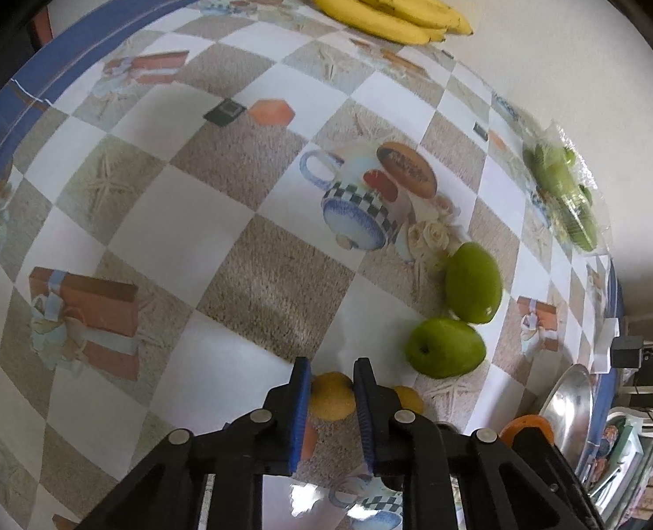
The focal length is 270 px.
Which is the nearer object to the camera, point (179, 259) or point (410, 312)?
point (179, 259)

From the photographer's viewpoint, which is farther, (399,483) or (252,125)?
(252,125)

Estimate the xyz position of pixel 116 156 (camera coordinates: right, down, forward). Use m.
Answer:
(-0.136, -0.076, 0.126)

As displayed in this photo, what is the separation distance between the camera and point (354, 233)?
0.161 meters

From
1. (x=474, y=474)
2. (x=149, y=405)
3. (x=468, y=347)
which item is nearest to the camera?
(x=474, y=474)

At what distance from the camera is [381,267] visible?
161 millimetres

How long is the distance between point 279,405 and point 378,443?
35mm

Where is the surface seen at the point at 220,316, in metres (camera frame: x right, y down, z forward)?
(-0.054, 0.025, 0.128)

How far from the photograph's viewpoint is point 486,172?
0.216 metres

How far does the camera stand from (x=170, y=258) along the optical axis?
12.7cm

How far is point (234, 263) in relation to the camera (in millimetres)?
137

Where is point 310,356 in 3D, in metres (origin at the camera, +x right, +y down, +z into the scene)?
(-0.009, 0.049, 0.137)

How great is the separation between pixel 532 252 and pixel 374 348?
0.676 feet

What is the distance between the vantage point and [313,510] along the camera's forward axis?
113 millimetres

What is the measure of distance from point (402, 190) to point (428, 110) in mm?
109

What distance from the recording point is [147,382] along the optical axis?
4.25 inches

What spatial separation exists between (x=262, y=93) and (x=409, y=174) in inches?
4.83

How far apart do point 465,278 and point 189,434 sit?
0.516 ft

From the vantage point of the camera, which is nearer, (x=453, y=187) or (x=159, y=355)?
(x=159, y=355)

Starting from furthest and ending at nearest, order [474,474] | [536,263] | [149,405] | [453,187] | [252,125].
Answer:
[536,263] → [453,187] → [252,125] → [149,405] → [474,474]

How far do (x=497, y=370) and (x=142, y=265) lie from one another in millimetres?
258

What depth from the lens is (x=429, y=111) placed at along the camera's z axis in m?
0.211

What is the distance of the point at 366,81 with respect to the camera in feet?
0.645
